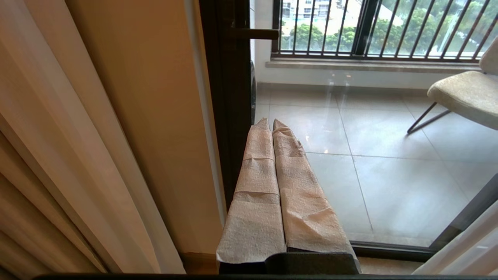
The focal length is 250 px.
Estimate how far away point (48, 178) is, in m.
0.572
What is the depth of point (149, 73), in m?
0.529
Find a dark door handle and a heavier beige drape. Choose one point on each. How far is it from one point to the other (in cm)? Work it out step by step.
Dark door handle: pixel (237, 33), depth: about 47.8 cm
Heavier beige drape: pixel (82, 224), depth: about 66.9 cm
Difference in the image plane: about 59.6 cm
Depth difference = 66.9 - 47.8 = 19.1 cm
Distance = sqrt(difference in the image plane^2 + depth difference^2) = sqrt(59.6^2 + 19.1^2) = 62.6 cm
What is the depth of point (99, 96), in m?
0.495
